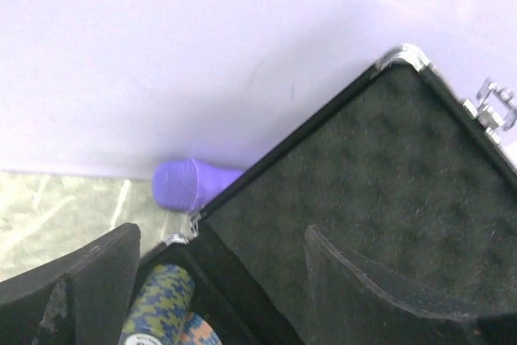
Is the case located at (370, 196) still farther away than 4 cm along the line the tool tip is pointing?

Yep.

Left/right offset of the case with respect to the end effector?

It's 9.5 cm to the right.

